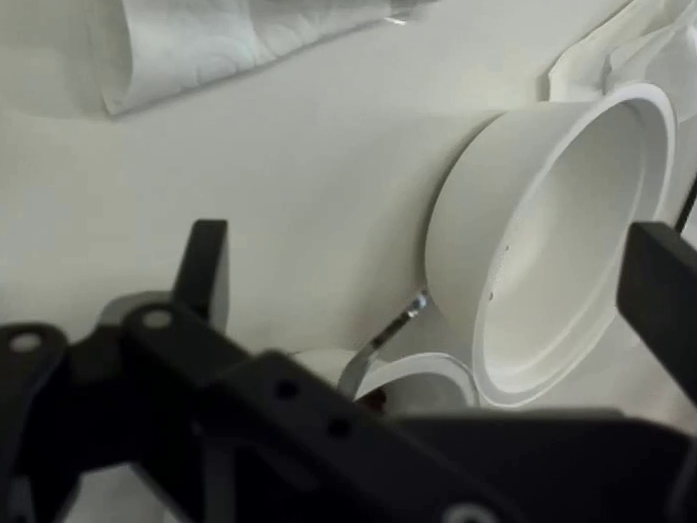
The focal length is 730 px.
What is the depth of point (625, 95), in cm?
29.4
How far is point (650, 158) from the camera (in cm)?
35.0
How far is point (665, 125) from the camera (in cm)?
33.2
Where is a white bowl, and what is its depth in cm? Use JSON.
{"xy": [540, 274], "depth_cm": 36.8}
